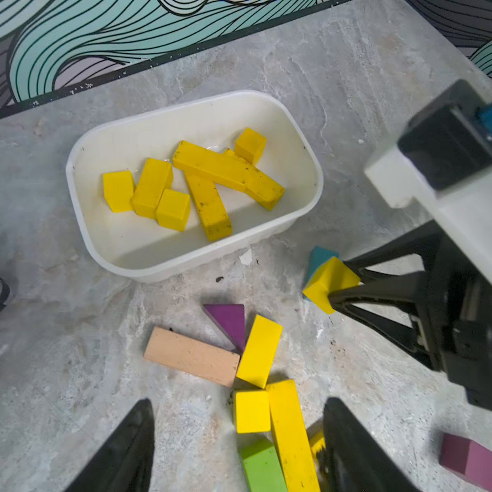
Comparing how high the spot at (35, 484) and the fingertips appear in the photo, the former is lower.
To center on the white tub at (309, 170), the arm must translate right.
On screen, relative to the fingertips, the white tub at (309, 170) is higher.
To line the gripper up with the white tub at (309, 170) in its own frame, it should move 7.9 centimetres right and 2.3 centimetres up.
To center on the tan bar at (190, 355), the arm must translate left.
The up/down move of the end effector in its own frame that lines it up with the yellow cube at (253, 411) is 14.1 centimetres down.
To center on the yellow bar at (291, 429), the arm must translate right.
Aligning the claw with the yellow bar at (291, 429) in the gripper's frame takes 4.9 centimetres right and 16.5 centimetres down.
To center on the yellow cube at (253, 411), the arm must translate right.
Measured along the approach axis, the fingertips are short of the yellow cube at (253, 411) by 9.5 centimetres.
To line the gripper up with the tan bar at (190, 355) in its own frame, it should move 4.6 centimetres left and 11.7 centimetres down.
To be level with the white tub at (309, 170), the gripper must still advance 25.1 centimetres.
